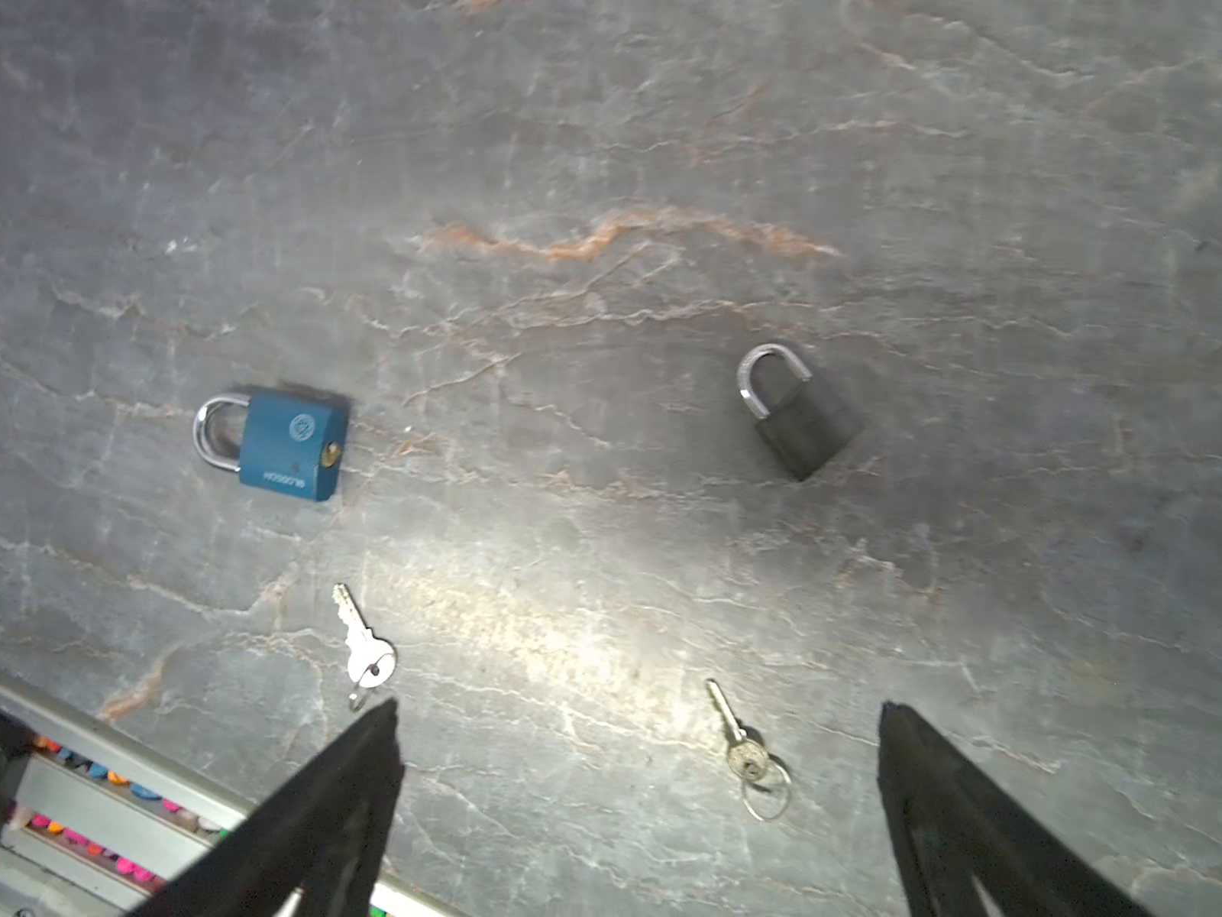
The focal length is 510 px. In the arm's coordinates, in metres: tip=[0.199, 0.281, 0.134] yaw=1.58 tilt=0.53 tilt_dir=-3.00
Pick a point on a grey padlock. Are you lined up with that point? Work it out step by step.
Grey padlock: pixel (806, 431)
Where the gripper would land: (656, 589)
Gap right in the picture ~ 0.060 m
Gap up in the picture ~ 0.059 m
Picture right, in the arm's axes = (cos(yaw), sin(yaw)) = (cos(1.58), sin(1.58)) = (-0.009, 1.000)
Picture up, in the arm's axes = (-sin(yaw), cos(yaw)) = (-1.000, -0.009)
Move = gap right * picture right + gap up * picture up = 0.060 * (-0.009, 1.000) + 0.059 * (-1.000, -0.009) = (-0.060, 0.059) m
Goal = tip + move = (0.199, 0.281) + (-0.060, 0.059) = (0.139, 0.340) m
Length of the move = sqrt((-0.060)**2 + 0.059**2) = 0.084 m
Lined up (within 0.02 m)? 0.084 >= 0.02, so no
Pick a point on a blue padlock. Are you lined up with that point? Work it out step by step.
Blue padlock: pixel (292, 444)
Where the gripper would land: (656, 589)
Gap right in the picture ~ -0.148 m
Gap up in the picture ~ 0.057 m
Picture right, in the arm's axes = (cos(yaw), sin(yaw)) = (cos(1.58), sin(1.58)) = (-0.009, 1.000)
Picture up, in the arm's axes = (-sin(yaw), cos(yaw)) = (-1.000, -0.009)
Move = gap right * picture right + gap up * picture up = -0.148 * (-0.009, 1.000) + 0.057 * (-1.000, -0.009) = (-0.056, -0.149) m
Goal = tip + move = (0.199, 0.281) + (-0.056, -0.149) = (0.143, 0.132) m
Length of the move = sqrt((-0.056)**2 + (-0.149)**2) = 0.159 m
Lined up (within 0.02 m)? 0.159 >= 0.02, so no
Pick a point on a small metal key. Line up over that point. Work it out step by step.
Small metal key: pixel (745, 753)
Where the gripper would land: (656, 589)
Gap right in the picture ~ 0.035 m
Gap up in the picture ~ -0.062 m
Picture right, in the arm's axes = (cos(yaw), sin(yaw)) = (cos(1.58), sin(1.58)) = (-0.009, 1.000)
Picture up, in the arm's axes = (-sin(yaw), cos(yaw)) = (-1.000, -0.009)
Move = gap right * picture right + gap up * picture up = 0.035 * (-0.009, 1.000) + (-0.062) * (-1.000, -0.009) = (0.062, 0.036) m
Goal = tip + move = (0.199, 0.281) + (0.062, 0.036) = (0.261, 0.317) m
Length of the move = sqrt(0.062**2 + 0.036**2) = 0.072 m
Lined up to begin with (within 0.02 m)? 0.072 >= 0.02, so no
